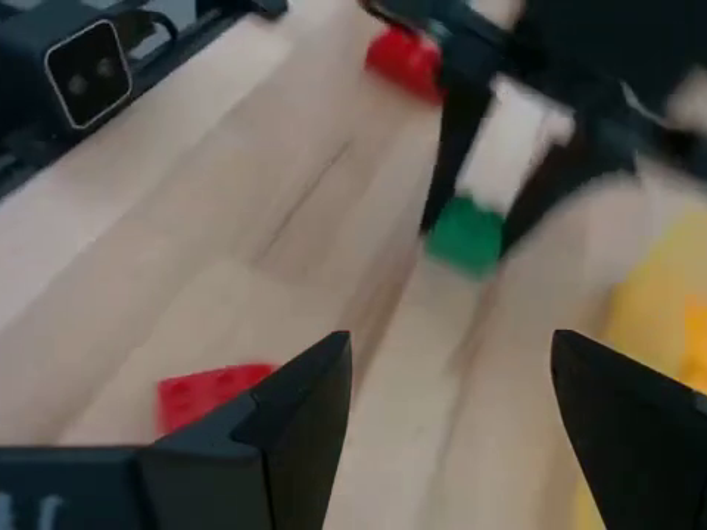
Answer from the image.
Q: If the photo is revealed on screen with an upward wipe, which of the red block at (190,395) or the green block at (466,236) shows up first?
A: The red block
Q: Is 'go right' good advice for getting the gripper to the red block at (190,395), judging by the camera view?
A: No
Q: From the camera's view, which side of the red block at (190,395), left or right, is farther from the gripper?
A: Left
